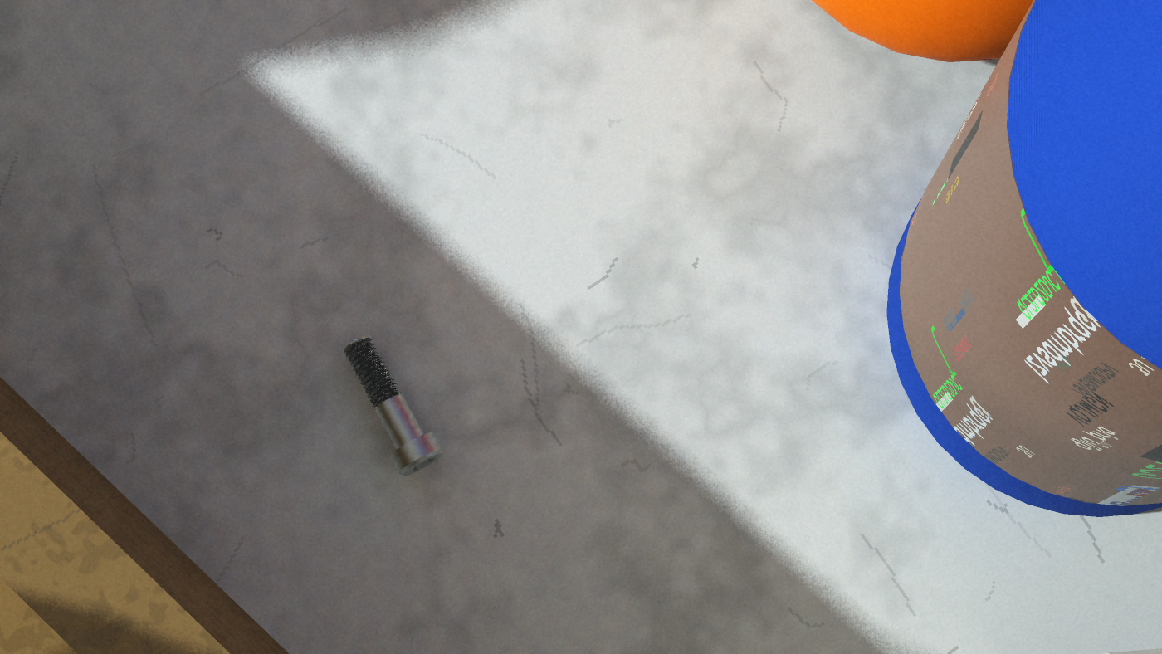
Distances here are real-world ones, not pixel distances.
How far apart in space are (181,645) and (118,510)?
0.050 metres

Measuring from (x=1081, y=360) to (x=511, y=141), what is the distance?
121 mm

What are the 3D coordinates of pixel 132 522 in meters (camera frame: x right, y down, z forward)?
(-0.063, 0.027, 0.291)

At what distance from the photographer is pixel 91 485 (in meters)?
0.290

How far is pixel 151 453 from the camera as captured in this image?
1.063 feet

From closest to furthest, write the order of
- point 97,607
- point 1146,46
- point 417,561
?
point 1146,46 → point 97,607 → point 417,561

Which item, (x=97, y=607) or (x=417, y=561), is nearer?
(x=97, y=607)

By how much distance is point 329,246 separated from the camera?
331 mm

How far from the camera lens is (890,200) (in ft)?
1.088

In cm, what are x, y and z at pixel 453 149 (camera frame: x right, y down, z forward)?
(-2.0, -2.8, 33.4)

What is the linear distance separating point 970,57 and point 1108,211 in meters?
0.105

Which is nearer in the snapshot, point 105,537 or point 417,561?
point 105,537

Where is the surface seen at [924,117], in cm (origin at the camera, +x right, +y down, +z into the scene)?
(5.5, -3.4, 33.4)

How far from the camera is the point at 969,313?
0.268 metres

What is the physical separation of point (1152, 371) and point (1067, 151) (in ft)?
0.100

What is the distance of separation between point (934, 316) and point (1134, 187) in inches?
3.30

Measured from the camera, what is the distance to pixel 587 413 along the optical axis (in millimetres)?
325

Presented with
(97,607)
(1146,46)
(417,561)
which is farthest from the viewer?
(417,561)

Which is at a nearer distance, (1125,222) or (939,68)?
(1125,222)

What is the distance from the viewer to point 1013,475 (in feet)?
1.004

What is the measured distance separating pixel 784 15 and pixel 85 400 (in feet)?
0.417

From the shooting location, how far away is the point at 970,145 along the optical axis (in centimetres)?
25.6

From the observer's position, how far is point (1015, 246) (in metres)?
0.237
